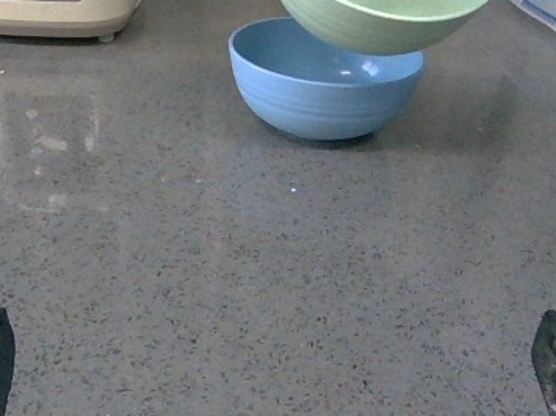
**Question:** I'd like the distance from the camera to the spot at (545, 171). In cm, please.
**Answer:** 43.7

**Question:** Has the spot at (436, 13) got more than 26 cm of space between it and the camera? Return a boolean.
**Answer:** True

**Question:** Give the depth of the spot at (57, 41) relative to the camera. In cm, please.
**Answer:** 56.6

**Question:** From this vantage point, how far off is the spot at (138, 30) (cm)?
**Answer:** 60.9

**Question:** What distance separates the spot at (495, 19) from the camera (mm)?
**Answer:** 748

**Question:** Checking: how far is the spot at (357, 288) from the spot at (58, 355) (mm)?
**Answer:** 143

